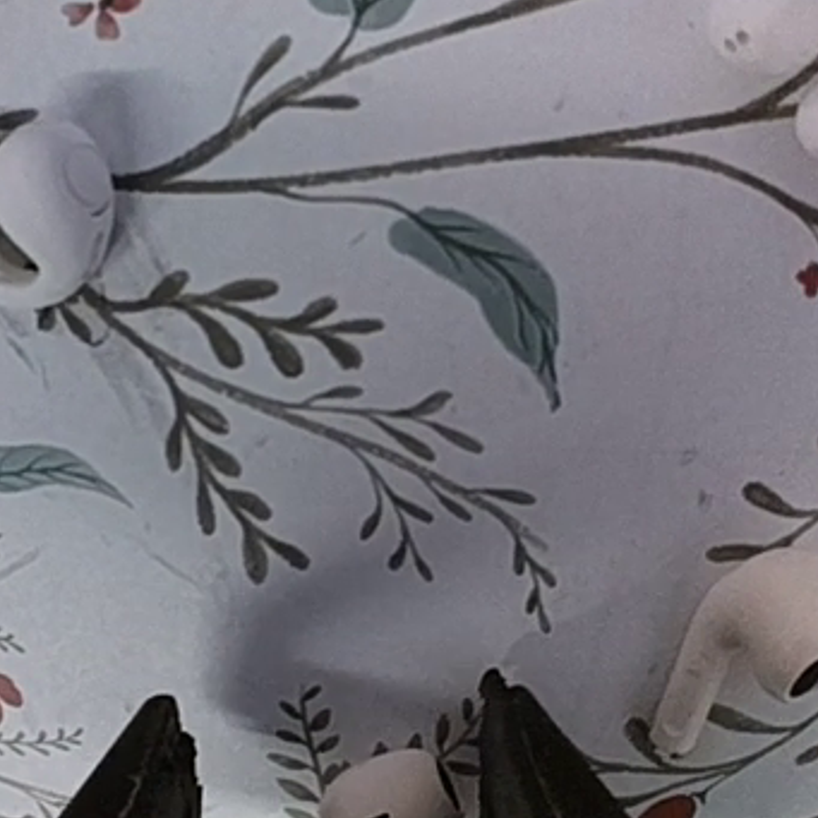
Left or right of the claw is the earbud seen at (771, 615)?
right

